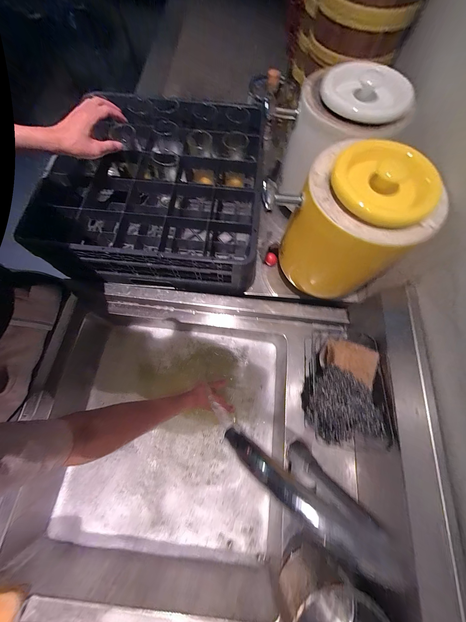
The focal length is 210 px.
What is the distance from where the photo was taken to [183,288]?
539mm

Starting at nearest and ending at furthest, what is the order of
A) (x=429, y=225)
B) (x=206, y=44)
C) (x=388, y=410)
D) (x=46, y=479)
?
(x=429, y=225), (x=388, y=410), (x=46, y=479), (x=206, y=44)

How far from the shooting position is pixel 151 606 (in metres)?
0.359

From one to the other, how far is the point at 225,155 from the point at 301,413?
0.637 meters

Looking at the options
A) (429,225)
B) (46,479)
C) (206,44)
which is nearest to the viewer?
(429,225)

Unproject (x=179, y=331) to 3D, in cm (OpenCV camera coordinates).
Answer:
(-16.2, 6.3, 62.6)

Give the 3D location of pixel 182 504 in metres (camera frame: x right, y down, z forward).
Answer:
(-0.123, 0.472, 0.503)

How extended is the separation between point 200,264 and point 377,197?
32.1 centimetres

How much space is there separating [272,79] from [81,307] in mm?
902

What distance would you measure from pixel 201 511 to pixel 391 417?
483 millimetres

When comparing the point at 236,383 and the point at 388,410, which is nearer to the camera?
the point at 388,410

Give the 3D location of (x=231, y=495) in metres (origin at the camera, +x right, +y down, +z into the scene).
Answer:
(-0.004, 0.454, 0.509)

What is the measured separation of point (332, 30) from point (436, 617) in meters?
0.994

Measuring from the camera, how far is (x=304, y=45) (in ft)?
2.045

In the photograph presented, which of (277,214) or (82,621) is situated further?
(277,214)

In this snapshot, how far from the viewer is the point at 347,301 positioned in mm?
554

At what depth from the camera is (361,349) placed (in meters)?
0.366

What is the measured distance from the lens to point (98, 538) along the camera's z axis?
0.478 m

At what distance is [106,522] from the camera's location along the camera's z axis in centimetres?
48.6

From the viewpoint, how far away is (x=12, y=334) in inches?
14.56

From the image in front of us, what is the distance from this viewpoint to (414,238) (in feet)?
0.977

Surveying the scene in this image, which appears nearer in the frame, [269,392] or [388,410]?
[388,410]

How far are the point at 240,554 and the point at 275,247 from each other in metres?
0.747
